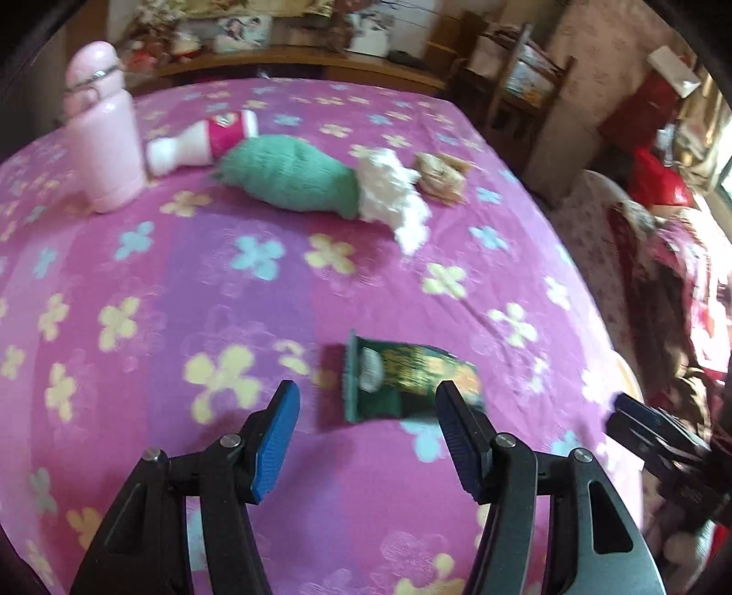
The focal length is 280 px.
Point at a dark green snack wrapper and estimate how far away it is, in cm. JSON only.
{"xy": [405, 382], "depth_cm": 14.0}
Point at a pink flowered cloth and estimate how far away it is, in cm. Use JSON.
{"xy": [183, 283], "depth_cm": 15.7}
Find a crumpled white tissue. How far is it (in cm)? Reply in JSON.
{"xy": [394, 199], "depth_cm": 18.2}
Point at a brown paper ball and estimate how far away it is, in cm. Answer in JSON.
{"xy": [438, 176], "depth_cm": 24.2}
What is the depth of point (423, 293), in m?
0.198
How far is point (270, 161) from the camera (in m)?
0.173
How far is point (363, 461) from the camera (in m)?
0.134
